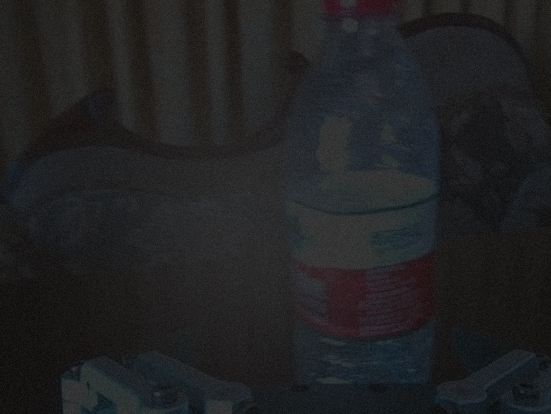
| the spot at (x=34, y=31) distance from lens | 6.4 feet |
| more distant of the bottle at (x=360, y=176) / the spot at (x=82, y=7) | the spot at (x=82, y=7) |
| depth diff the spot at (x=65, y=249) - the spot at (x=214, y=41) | -2.5 feet |
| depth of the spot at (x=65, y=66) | 6.5 feet |
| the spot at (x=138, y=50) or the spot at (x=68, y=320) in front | the spot at (x=68, y=320) |
